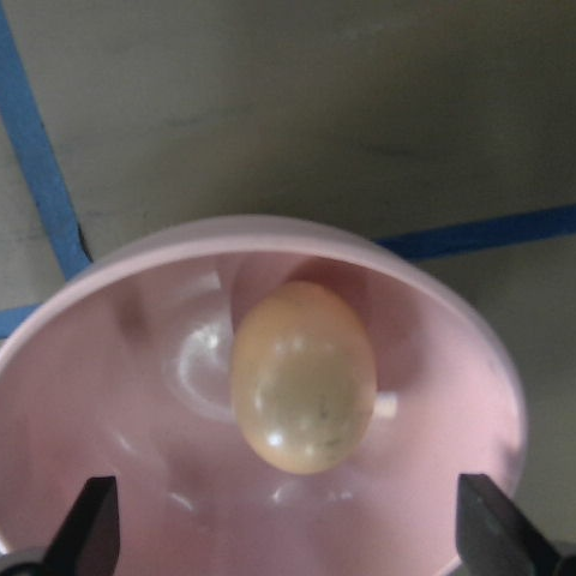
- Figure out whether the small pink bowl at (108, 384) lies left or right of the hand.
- Left, I think.
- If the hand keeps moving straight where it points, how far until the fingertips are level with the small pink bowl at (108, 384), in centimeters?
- 1 centimeter in the pointing direction.
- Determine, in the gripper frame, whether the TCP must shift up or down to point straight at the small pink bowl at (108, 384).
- The gripper should go up.
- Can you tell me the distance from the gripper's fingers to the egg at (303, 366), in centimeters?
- My estimate: 4 centimeters.
